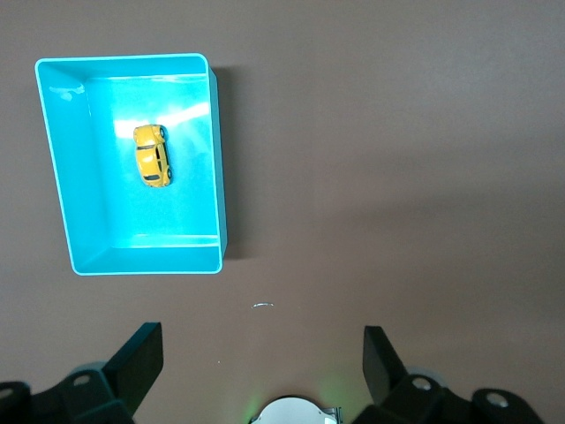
> To drag the yellow beetle car toward the middle of the image, which side of it do you hold, left or right?
right
> If the image were cropped to keep only x < width / 2, would the part of the turquoise bin at pixel (126, 227) be cut out?
no
